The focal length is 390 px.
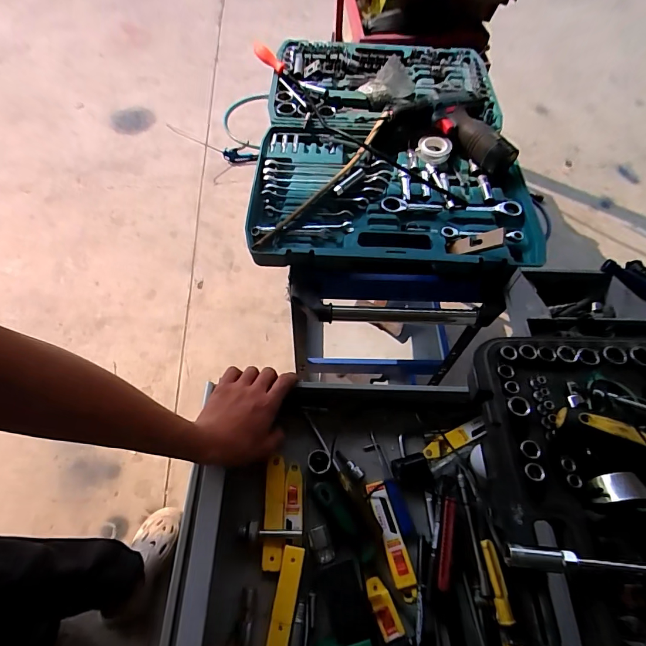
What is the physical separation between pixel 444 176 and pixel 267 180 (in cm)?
31.2

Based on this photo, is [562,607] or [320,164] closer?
[562,607]

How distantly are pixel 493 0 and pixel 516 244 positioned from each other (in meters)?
0.666

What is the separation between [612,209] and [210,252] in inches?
65.86

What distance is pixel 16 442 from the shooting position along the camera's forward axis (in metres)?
1.048

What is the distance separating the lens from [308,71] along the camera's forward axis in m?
0.822

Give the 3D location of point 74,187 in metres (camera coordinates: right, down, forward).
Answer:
(-1.042, -0.569, 1.587)

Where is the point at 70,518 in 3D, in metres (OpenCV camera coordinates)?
(-0.703, 0.542, 1.040)

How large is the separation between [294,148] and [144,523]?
3.260 feet

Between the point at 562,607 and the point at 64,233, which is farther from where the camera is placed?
the point at 64,233

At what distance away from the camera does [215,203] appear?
5.565ft

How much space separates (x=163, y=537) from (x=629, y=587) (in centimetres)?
97.5

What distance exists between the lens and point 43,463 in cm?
104.8

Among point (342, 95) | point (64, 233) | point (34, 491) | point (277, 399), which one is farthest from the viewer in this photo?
point (64, 233)

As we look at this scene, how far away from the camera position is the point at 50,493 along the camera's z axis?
1.044m

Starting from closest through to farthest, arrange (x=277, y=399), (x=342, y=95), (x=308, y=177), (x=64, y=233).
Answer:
(x=277, y=399), (x=308, y=177), (x=342, y=95), (x=64, y=233)

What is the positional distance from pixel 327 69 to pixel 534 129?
51.07 inches

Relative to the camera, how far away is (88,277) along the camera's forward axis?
59.52 inches

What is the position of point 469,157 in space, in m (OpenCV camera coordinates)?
(0.267, -0.303, 0.725)

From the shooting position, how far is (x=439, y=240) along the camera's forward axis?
2.016ft

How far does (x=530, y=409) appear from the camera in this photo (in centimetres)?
38.5

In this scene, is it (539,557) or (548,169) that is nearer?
(539,557)

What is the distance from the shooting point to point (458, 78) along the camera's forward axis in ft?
2.818
